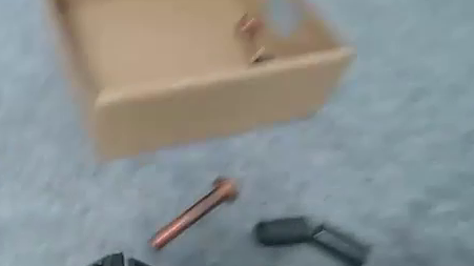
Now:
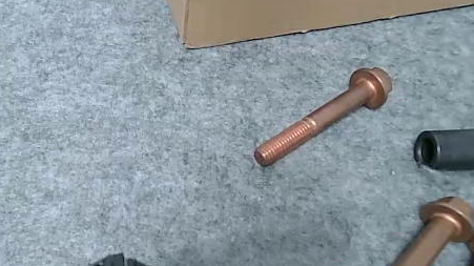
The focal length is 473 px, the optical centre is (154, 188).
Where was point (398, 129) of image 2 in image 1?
[246, 217]
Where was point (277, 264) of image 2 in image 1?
out of view
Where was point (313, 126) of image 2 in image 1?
[188, 220]
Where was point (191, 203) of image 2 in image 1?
out of view
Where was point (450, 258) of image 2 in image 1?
out of view
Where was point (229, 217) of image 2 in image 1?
out of view
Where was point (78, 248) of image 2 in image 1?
out of view
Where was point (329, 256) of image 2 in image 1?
out of view
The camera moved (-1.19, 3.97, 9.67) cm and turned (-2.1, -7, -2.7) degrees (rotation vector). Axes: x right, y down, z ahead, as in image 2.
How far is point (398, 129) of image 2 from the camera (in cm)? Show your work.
Same point in image 1: (246, 217)
Lens distortion: small
Without the rotation = (246, 217) rotated by (2.1, 7, 2.7) degrees = (306, 206)
Disparity in x = 306 − 398 = -92 px
Pixels from centre = 306 − 154 = 152 px
Depth = (focal length × move right − pixels from centre × move ahead) ÷ disparity = (473 × (-1.19) − 152 × 9.67) ÷ (-92) = (-562.87 − 1469.84) ÷ (-92) = -2032.71 ÷ (-92) = 22.1 cm
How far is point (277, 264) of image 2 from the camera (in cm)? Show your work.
Same point in image 1: out of view, so can't triangulate
Depth by eye ≈ 19.0 cm
